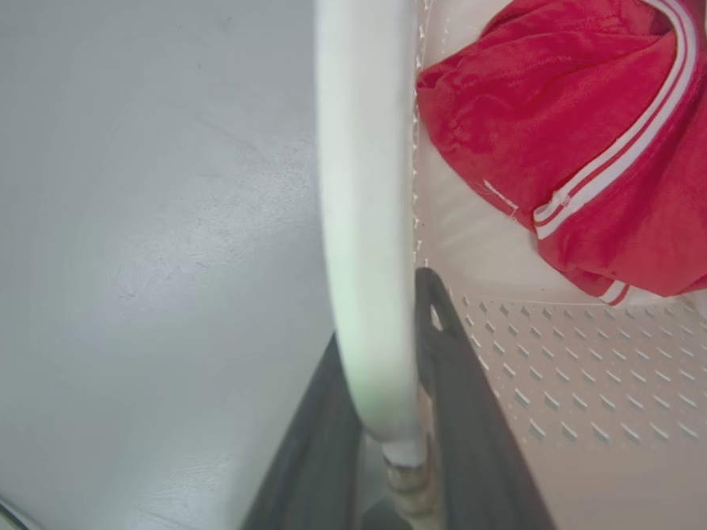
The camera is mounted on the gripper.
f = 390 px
Of pixel x=532, y=305 and pixel x=608, y=71, nearest the camera position is pixel x=608, y=71.
Between pixel x=509, y=205 and pixel x=617, y=41, the distance is 9.8 centimetres.
The z-distance from the camera to pixel x=509, y=205 is 21.7 centimetres.
Pixel x=504, y=25 sits 18.9 centimetres from the camera.
In camera coordinates, pixel x=598, y=30 has a depth of 17.7 centimetres.
Pixel x=646, y=44 lies at roughly 16.9 centimetres from the camera.
In camera coordinates, pixel x=617, y=41 has a depth of 17.3 centimetres.
